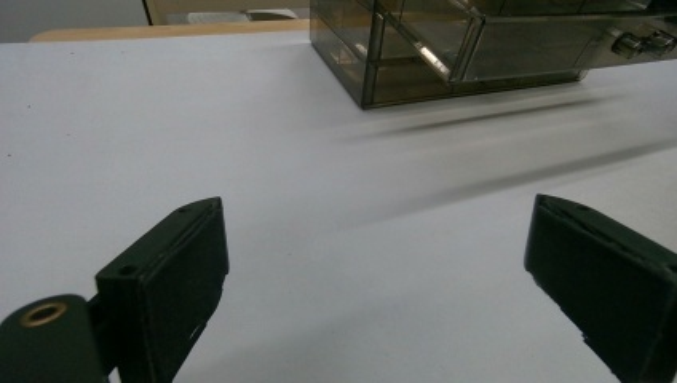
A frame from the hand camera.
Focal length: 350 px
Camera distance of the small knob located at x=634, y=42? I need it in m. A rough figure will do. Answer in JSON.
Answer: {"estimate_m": 0.18}
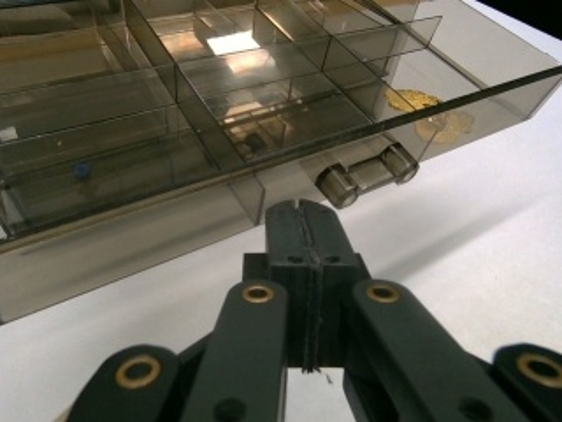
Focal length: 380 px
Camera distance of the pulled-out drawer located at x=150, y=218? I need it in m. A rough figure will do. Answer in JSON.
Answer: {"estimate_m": 0.07}
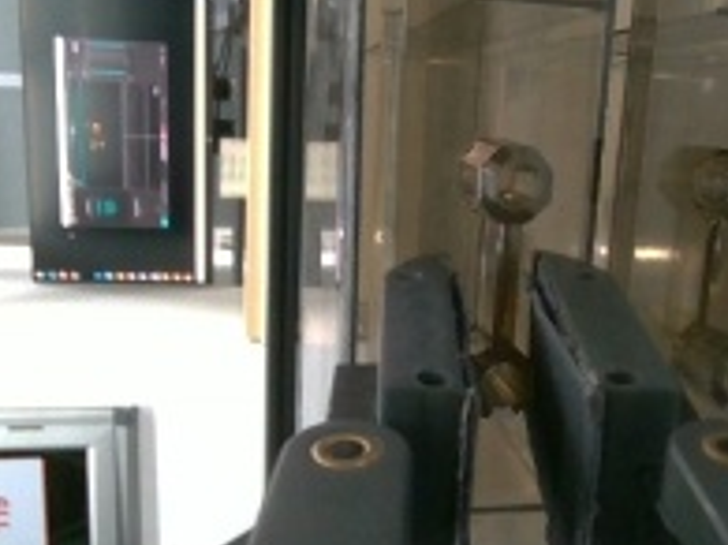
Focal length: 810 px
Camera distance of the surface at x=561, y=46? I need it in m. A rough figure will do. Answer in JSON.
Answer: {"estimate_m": 0.09}
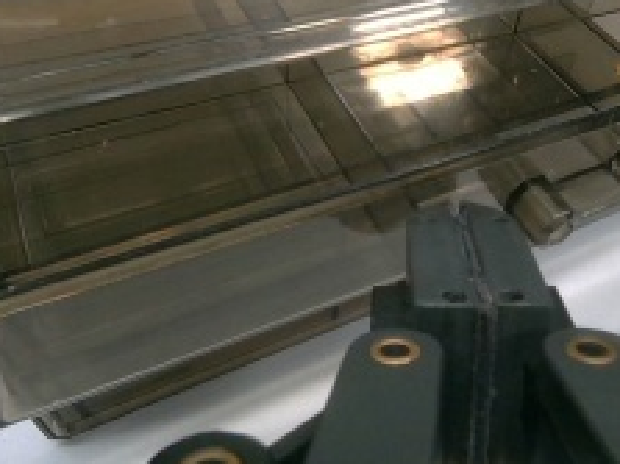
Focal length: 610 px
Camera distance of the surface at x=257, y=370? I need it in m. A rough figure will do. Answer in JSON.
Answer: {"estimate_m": 0.18}
